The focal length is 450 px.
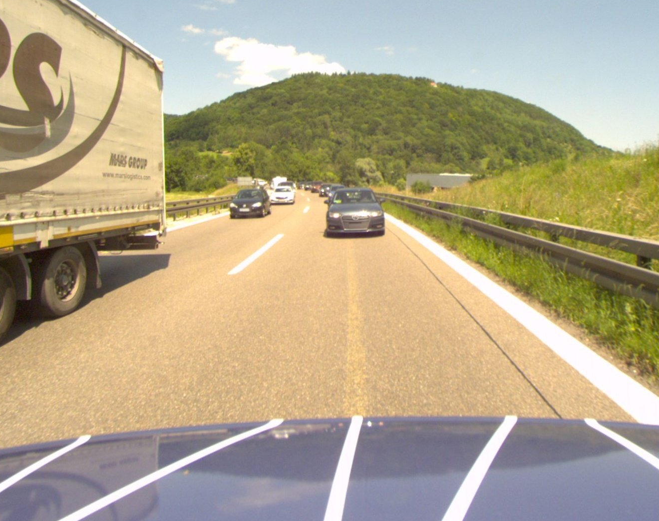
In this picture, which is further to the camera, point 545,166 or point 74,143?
point 545,166

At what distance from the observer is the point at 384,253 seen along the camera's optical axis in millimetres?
10575

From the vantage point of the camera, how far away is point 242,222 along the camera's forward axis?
21.0 metres

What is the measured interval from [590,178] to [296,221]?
1196cm

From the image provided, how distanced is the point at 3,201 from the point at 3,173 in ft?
0.93

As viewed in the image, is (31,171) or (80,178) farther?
(80,178)

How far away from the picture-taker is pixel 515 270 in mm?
6872

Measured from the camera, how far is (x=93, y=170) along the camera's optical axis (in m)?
6.23

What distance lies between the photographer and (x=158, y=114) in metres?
8.28

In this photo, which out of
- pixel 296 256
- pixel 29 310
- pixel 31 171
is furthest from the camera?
pixel 296 256

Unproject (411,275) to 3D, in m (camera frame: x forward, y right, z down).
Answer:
(8.11, 1.49, 0.24)

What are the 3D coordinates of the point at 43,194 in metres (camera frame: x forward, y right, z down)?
(5.30, -3.20, -0.77)

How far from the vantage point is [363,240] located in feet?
43.1

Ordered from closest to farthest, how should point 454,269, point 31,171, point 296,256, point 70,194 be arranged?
1. point 31,171
2. point 70,194
3. point 454,269
4. point 296,256

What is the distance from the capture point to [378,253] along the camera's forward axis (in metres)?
10.6

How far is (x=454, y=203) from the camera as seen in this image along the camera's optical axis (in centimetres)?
1381

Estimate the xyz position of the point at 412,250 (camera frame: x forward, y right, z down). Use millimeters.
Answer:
(10979, 2051, -275)

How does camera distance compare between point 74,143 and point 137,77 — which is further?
point 137,77

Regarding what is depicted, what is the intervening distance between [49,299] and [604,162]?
1674cm

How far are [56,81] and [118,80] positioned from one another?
1514 millimetres

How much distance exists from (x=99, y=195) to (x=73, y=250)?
0.89 meters

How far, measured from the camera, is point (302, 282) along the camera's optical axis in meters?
7.87

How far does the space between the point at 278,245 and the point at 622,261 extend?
9262 millimetres
